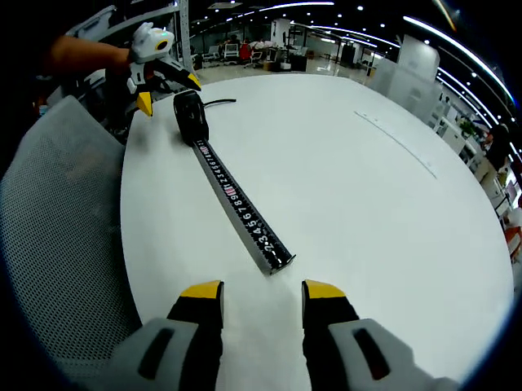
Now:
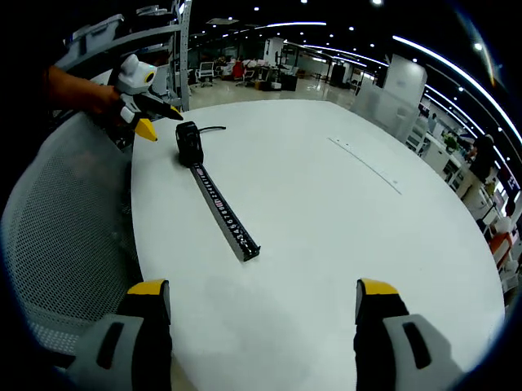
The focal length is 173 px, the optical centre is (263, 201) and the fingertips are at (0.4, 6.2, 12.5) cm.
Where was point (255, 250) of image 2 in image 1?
[286, 259]
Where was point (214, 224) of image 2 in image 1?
[224, 217]
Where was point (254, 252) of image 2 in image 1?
[286, 262]
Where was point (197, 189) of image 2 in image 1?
[201, 172]
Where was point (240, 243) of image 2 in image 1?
[263, 249]
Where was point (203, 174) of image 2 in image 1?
[209, 153]
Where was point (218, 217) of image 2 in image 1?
[228, 210]
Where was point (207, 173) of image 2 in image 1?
[214, 152]
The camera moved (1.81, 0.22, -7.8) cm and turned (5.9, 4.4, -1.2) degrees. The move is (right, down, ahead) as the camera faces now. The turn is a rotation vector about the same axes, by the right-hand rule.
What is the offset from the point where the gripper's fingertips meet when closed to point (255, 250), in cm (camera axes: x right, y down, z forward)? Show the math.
Match in image 1: (286, 259)
Lens distortion: small
Corrected for the turn = (286, 259) rotated by (-5.9, -4.4, 1.2) degrees = (272, 279)
Shift in y = 279 - 250 = 29 px
Pixels from centre = 279 - 201 = 78 px
Depth = (focal length · move down - pixels from centre · move ahead) / shift = (173 · 0.22 - 78 · (-7.8)) / 29 = (38.06 - (-608.4)) / 29 = 646.46 / 29 = 22.3 cm
Right of the camera ≈ -1.1 cm
Down from the camera ≈ 6.5 cm
Offset = (right, down, depth) - fingertips = (-1.1, 6.5, 22.3) - (0.4, 6.2, 12.5) = (-1.5, 0.3, 9.8) cm
Between the fingers? no
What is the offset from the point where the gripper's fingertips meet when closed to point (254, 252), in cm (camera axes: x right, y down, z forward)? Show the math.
Match in image 1: (286, 262)
Lens distortion: small
Corrected for the turn = (286, 262) rotated by (-5.9, -4.4, 1.2) degrees = (272, 283)
Shift in y = 283 - 252 = 31 px
Pixels from centre = 283 - 201 = 82 px
Depth = (focal length · move down - pixels from centre · move ahead) / shift = (173 · 0.22 - 82 · (-7.8)) / 31 = (38.06 - (-639.6)) / 31 = 677.66 / 31 = 21.9 cm
Right of the camera ≈ -1.2 cm
Down from the camera ≈ 6.7 cm
Offset = (right, down, depth) - fingertips = (-1.2, 6.7, 21.9) - (0.4, 6.2, 12.5) = (-1.6, 0.5, 9.4) cm
Between the fingers? no
